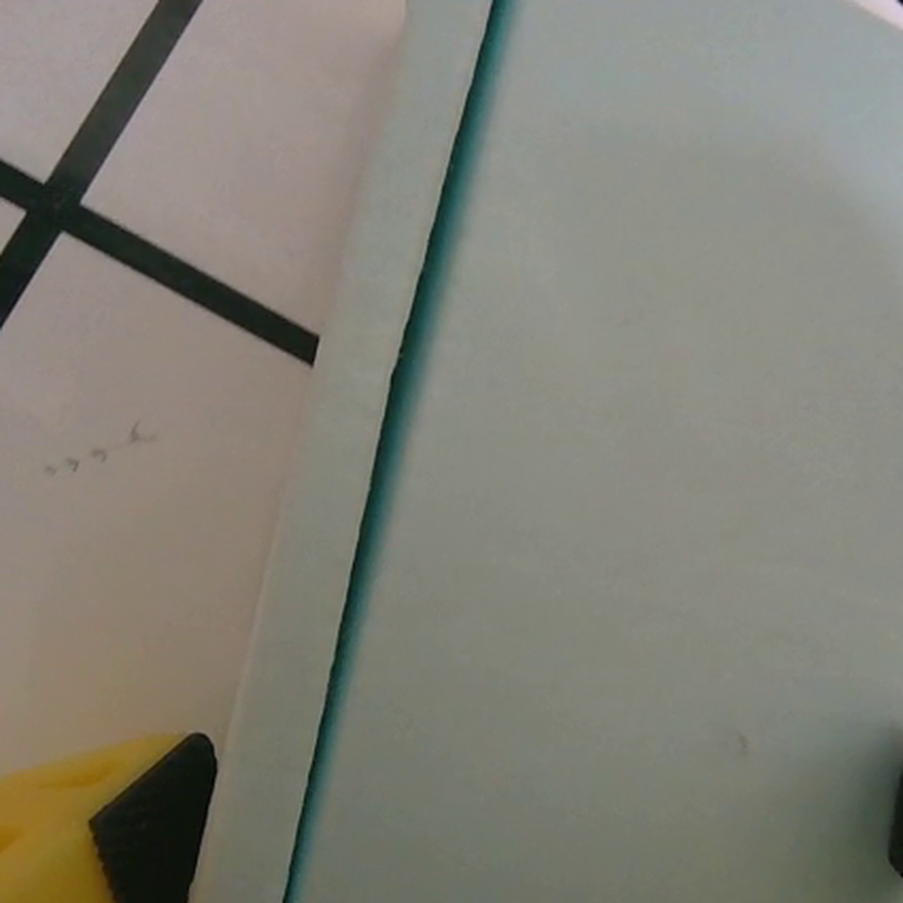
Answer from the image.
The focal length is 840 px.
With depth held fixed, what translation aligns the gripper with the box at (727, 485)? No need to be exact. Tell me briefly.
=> Needs 0.02 m to the right and 0.03 m up to point at the box at (727, 485).
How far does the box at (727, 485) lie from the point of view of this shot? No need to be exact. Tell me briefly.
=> The box at (727, 485) sits about 0.09 m away.
